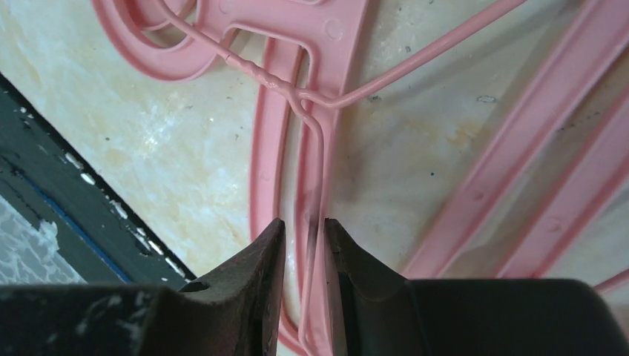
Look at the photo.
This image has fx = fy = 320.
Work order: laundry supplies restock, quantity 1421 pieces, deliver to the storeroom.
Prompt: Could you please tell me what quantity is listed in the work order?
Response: The work order lists a quantity of 1421 pieces.

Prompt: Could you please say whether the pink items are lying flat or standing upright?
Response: They are lying flat.

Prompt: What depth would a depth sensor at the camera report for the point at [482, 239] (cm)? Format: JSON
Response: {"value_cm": 14}

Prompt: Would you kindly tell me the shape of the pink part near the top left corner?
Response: It is curved into a rounded, hook-like loop.

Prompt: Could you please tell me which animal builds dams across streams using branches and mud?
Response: Beavers build dams across streams using branches and mud.

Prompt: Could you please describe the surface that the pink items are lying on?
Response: They are lying on a smooth, pale cream surface with some faint stains and specks.

